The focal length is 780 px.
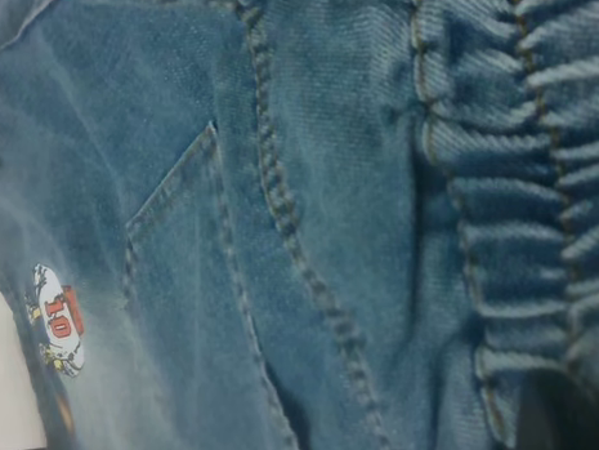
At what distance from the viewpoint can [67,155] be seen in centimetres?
31.9

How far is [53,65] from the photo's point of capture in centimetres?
27.3

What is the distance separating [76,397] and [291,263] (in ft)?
0.844

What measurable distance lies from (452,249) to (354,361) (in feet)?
0.149

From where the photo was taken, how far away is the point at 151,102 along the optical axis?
9.69 inches

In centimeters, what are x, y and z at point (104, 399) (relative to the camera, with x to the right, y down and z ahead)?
(-9.2, 8.2, 37.3)

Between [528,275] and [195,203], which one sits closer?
[528,275]

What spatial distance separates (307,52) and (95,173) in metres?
0.160

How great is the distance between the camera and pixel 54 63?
271 mm

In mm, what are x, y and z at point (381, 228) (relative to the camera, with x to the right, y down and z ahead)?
(17, 1, 160)

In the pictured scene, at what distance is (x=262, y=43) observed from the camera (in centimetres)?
18.7

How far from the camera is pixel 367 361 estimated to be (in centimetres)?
17.9

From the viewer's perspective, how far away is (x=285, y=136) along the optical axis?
184mm

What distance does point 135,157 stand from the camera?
272mm

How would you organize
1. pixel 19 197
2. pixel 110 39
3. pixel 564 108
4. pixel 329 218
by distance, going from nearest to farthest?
pixel 564 108, pixel 329 218, pixel 110 39, pixel 19 197

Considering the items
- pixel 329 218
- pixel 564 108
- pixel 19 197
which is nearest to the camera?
pixel 564 108

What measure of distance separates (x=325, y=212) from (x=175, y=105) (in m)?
0.083

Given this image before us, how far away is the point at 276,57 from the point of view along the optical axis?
0.597ft

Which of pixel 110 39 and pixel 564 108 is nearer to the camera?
pixel 564 108

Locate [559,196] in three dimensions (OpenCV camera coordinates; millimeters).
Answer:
(44, -5, 133)

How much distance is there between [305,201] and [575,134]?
7.0 cm

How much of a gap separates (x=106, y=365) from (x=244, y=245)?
17.3cm

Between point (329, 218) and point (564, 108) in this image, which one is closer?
point (564, 108)
